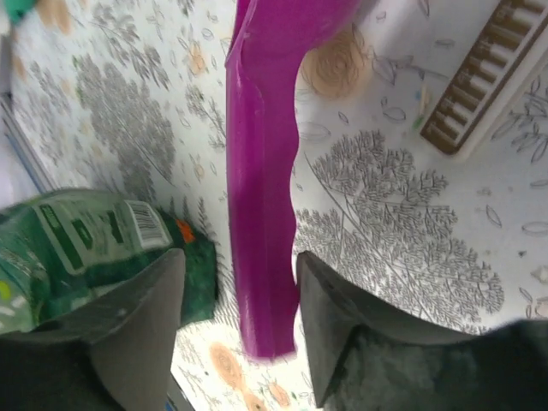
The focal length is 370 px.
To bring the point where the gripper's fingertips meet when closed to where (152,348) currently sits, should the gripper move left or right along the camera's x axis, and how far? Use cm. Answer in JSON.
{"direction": "left", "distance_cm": 2.0}

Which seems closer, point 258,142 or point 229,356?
point 258,142

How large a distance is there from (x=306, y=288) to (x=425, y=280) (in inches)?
2.04

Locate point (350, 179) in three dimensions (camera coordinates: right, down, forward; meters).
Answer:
(0.033, -0.011, 0.165)

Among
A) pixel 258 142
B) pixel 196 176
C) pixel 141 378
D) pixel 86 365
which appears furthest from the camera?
pixel 196 176

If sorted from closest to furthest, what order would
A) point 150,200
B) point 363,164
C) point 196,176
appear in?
point 363,164
point 196,176
point 150,200

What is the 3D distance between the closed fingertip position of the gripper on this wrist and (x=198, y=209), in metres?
0.111

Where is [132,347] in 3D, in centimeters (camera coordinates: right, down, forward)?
(-3.3, 3.3, 8.3)

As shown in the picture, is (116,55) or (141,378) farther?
(116,55)

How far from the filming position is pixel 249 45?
117 mm

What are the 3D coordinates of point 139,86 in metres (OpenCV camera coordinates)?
(-0.096, -0.084, 0.256)

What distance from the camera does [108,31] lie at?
10.34 inches

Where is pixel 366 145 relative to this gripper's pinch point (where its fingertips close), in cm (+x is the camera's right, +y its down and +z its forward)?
(5.1, -4.4, 0.7)

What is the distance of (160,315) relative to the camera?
0.109m

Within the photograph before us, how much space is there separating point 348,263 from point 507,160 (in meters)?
0.080

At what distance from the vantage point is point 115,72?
27.3cm

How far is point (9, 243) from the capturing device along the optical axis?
178 mm

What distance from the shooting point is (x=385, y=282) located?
0.169 m

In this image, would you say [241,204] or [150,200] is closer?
[241,204]

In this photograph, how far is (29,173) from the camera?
529mm

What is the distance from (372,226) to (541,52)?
82mm

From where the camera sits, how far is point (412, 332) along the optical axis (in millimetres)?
66

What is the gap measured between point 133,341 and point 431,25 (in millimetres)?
132

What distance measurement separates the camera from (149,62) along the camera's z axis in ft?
0.785

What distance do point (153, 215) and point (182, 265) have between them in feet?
0.337

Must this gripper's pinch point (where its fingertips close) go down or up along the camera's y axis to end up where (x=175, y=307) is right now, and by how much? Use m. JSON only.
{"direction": "down", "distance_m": 0.018}

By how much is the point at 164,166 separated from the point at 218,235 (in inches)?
2.67
